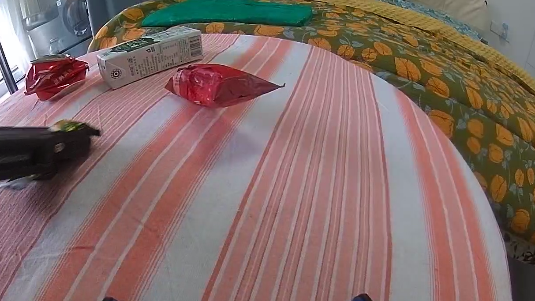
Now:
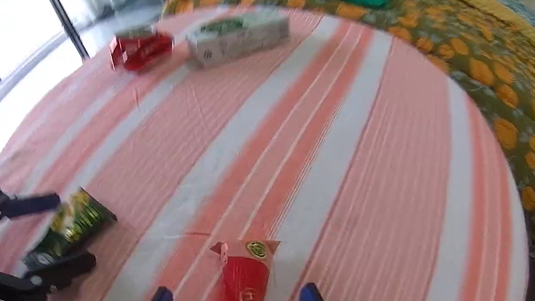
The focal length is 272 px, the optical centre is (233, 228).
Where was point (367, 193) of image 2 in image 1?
[286, 182]
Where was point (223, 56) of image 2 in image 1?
[132, 74]
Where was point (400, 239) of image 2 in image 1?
[336, 228]
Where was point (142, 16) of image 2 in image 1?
hidden
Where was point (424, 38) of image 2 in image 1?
[345, 45]
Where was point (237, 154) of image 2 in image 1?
[132, 160]
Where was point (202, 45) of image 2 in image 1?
[110, 63]
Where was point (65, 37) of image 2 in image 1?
[4, 88]
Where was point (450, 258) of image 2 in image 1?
[406, 241]
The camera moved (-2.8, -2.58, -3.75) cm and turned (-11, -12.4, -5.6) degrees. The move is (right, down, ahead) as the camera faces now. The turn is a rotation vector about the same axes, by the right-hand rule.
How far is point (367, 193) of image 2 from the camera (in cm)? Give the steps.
In image 1: (286, 182)
Lens distortion: too large to triangulate
Depth by eye ≈ 17.5 cm
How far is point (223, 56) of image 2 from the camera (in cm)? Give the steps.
In image 1: (132, 74)
Lens distortion: too large to triangulate
Depth by eye ≈ 26.5 cm
